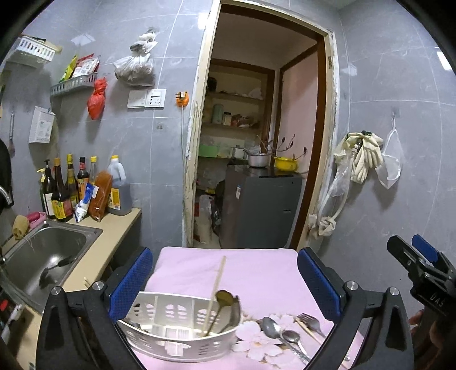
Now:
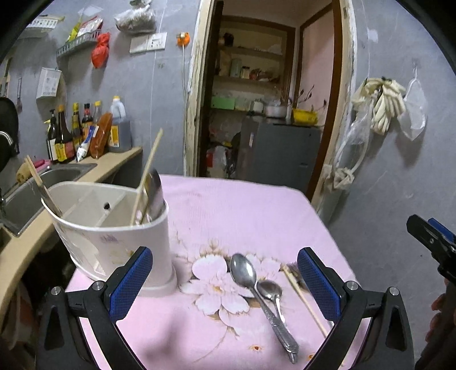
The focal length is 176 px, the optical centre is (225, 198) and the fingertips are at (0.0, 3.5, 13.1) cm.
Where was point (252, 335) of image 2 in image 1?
[289, 365]
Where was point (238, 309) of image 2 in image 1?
[276, 353]
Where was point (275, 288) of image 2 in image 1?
[294, 334]
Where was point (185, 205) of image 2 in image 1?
[212, 281]
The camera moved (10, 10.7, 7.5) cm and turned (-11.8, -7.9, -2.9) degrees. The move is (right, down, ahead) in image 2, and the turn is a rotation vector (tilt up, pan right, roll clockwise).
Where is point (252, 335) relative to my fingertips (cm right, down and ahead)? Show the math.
Same point in image 1: (289, 365)
Lens distortion: too large to triangulate
Estimated depth ≈ 16.0 cm
Right of the camera ≈ 3.3 cm
Down from the camera ≈ 16.3 cm
Offset = (right, down, depth) − fingertips = (3.3, 16.3, 16.0) − (0.0, 3.5, 13.1) = (3.3, 12.8, 2.9) cm
Between the fingers? no
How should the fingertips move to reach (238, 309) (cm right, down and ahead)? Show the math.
Same point in image 1: (276, 353)
Lens distortion: too large to triangulate
Estimated depth ≈ 19.1 cm
Right of the camera ≈ 1.7 cm
Down from the camera ≈ 14.2 cm
Offset = (right, down, depth) − fingertips = (1.7, 14.2, 19.1) − (0.0, 3.5, 13.1) = (1.7, 10.7, 6.0) cm
Between the fingers? no
